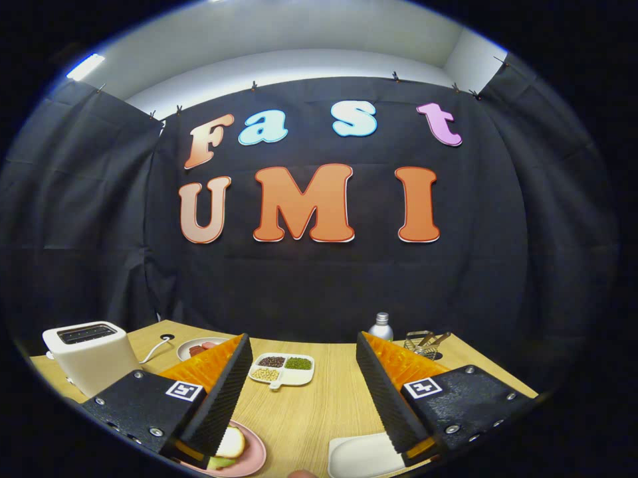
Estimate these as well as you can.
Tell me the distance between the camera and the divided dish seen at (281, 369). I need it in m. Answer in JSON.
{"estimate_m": 0.433}
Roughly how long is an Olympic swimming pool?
50 metres
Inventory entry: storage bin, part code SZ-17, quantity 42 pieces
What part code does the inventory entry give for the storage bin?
SZ-17
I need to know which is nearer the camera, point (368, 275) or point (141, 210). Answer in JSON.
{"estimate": "point (368, 275)"}
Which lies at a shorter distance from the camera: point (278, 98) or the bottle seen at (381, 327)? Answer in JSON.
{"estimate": "bottle seen at (381, 327)"}
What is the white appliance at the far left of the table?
A toaster
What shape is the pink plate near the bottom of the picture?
Round
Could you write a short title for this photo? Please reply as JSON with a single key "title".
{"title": "Gripper Over a Table of Food and Dishes"}
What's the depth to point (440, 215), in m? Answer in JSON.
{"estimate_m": 0.708}
